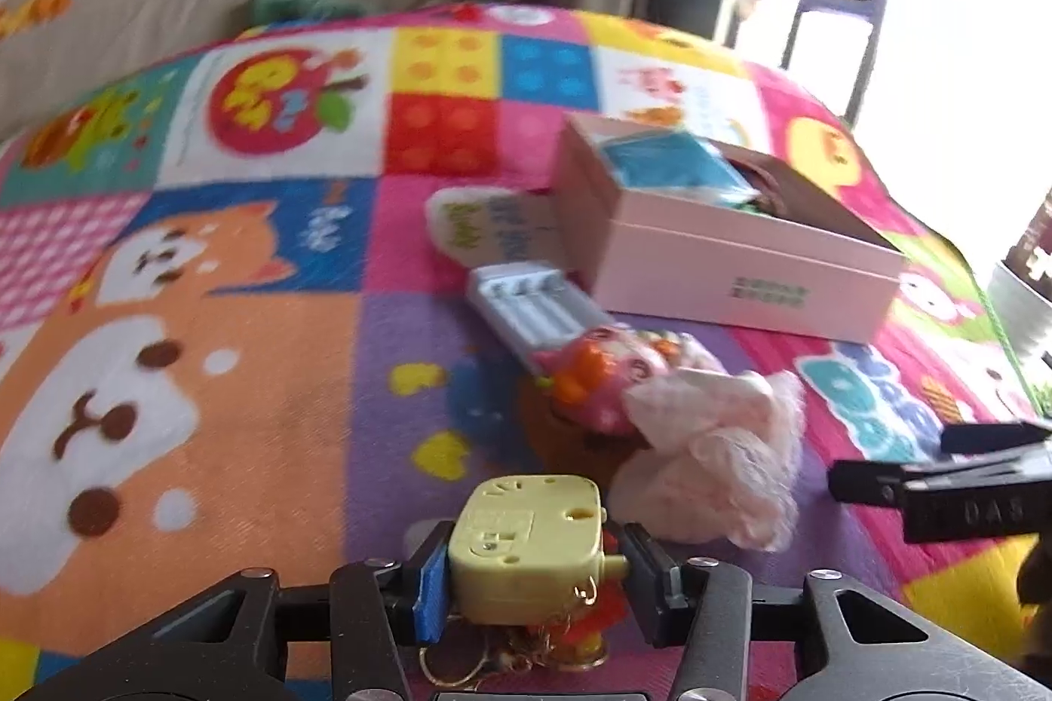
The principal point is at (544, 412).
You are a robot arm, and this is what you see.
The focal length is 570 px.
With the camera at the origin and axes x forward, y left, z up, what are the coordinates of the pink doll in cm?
19.2, -2.1, 0.9
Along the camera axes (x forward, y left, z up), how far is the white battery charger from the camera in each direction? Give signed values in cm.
26.3, 0.3, 4.5
